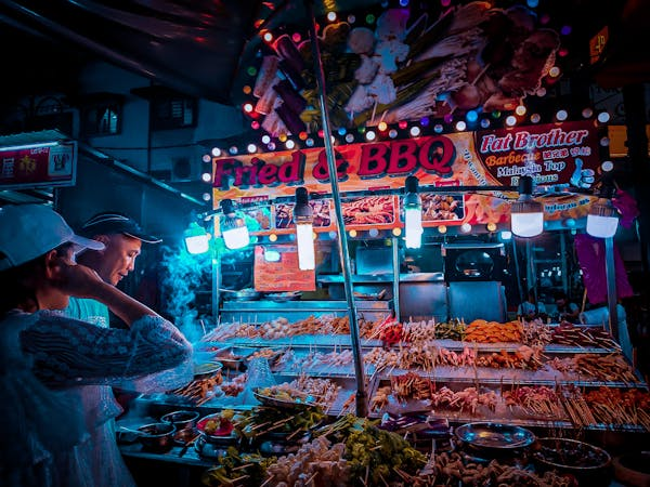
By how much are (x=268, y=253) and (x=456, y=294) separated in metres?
4.31

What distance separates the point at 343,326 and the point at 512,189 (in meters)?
3.37

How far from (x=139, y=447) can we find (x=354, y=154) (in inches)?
233

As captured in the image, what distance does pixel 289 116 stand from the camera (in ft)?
27.6

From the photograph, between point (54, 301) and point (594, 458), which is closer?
point (54, 301)

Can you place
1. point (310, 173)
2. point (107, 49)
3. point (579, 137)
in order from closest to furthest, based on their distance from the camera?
point (107, 49), point (579, 137), point (310, 173)

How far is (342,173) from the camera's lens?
779 centimetres

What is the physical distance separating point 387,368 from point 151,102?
14400mm

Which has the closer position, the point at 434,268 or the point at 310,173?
the point at 310,173

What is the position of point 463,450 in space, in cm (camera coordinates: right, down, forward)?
(114, 172, 326)

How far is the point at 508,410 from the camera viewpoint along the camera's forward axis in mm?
4211

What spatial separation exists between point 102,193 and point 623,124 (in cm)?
1386

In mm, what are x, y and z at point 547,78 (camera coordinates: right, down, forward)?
(3915, -2906, 6922)

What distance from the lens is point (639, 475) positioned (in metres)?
3.11

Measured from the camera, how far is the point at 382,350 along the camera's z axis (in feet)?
18.9

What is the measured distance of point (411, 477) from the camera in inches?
110

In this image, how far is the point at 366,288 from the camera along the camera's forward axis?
8734 mm

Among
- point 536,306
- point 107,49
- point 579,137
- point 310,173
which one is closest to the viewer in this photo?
point 107,49

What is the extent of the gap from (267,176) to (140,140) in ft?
31.3

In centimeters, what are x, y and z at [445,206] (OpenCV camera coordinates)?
(218, -68, 711)

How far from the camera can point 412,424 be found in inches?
142

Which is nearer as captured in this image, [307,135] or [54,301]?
[54,301]

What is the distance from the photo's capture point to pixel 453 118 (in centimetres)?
730
